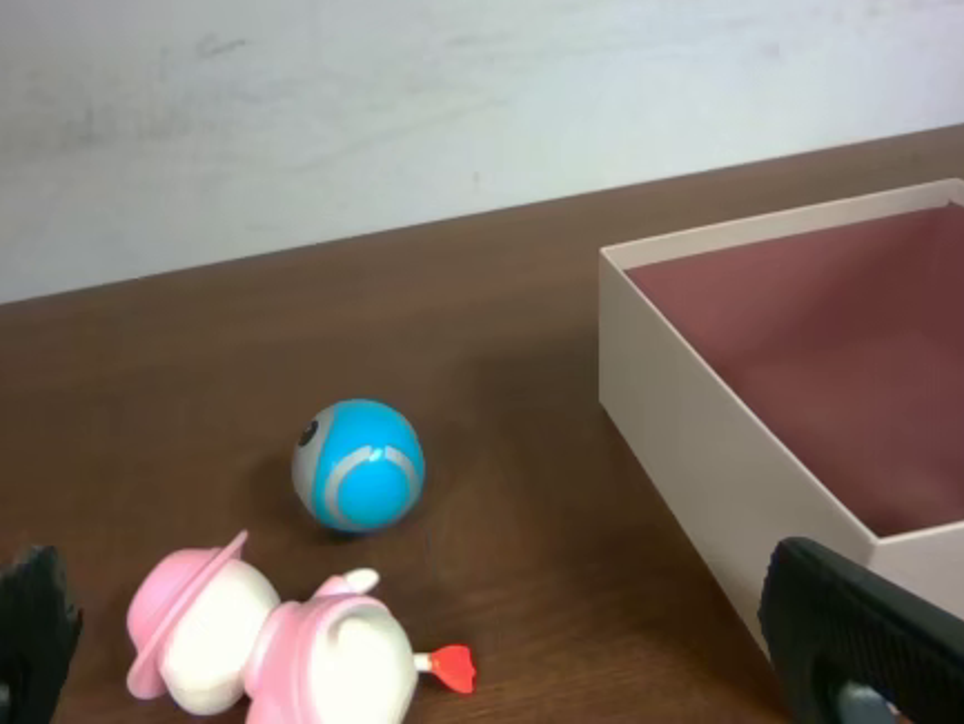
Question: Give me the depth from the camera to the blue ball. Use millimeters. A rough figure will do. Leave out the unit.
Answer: 303

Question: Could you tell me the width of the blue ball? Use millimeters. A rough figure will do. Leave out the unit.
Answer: 55

